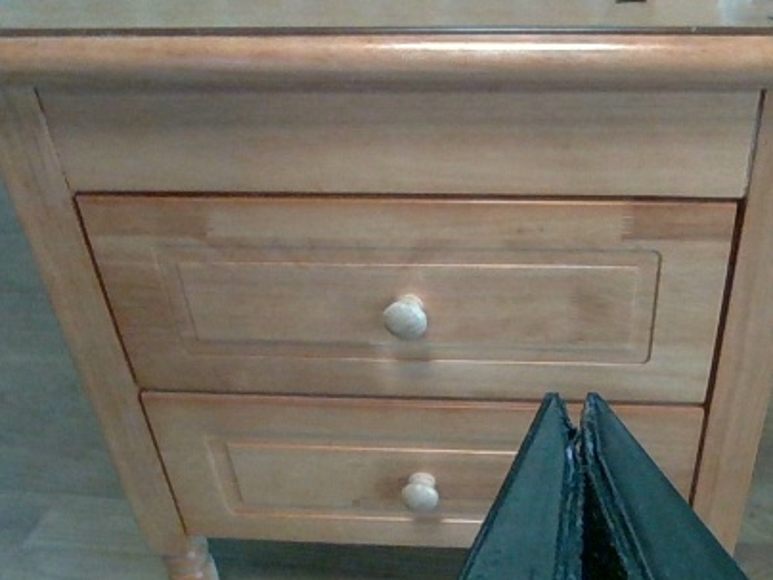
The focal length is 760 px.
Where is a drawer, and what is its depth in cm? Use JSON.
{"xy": [236, 293], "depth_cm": 45.5}
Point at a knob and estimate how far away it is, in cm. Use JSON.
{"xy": [406, 318], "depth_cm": 43.8}
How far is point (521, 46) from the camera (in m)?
0.360
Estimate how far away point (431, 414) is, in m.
0.497
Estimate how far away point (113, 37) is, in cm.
37.3
